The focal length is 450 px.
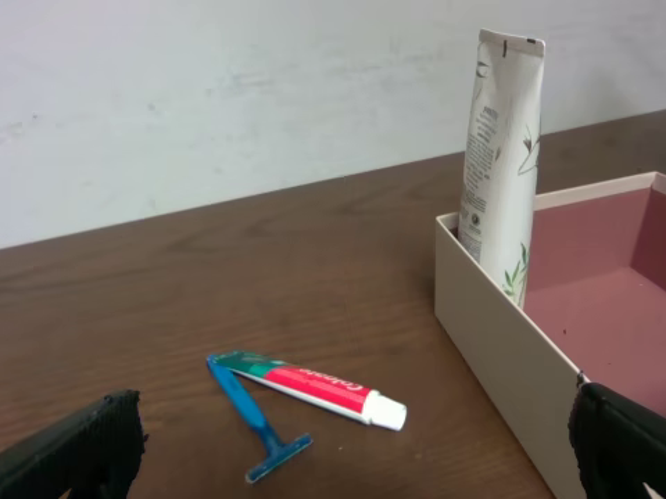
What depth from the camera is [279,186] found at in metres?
0.620

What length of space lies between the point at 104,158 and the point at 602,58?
70.7 centimetres

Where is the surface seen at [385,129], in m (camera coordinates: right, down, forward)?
(0.072, -0.165, 0.619)

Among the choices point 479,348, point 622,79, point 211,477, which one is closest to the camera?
point 211,477

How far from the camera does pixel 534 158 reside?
0.241 metres

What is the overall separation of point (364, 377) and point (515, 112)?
7.87 inches

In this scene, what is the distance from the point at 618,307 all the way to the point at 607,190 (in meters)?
0.093

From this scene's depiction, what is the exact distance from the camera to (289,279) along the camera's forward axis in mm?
439

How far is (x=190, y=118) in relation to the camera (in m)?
0.545

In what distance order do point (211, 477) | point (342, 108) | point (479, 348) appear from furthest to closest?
point (342, 108)
point (479, 348)
point (211, 477)

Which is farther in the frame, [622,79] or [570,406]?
[622,79]

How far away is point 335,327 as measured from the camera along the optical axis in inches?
14.65

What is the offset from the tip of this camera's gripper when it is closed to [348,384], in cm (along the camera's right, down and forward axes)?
(0.8, 5.5, 20.0)

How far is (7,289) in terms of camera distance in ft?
1.568

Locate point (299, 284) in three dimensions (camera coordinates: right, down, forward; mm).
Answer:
(-32, 34, 428)

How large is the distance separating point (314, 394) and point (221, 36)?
0.414m

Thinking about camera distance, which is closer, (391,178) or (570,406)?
(570,406)

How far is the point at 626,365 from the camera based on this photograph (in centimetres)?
29.9

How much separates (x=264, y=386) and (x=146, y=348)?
11.7 centimetres

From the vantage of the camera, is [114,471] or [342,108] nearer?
[114,471]

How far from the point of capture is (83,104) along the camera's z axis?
1.667ft

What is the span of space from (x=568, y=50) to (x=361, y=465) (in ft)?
2.106

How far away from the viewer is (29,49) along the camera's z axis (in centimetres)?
47.0

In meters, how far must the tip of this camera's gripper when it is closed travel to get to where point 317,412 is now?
0.219

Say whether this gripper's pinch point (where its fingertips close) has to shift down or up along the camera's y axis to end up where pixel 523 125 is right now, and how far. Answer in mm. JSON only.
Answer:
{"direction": "up", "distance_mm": 99}

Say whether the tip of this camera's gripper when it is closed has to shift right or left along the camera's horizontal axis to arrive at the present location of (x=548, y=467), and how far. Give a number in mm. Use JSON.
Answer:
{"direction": "right", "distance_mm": 112}

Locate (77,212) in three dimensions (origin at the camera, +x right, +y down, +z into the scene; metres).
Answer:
(-0.316, -0.045, 0.565)
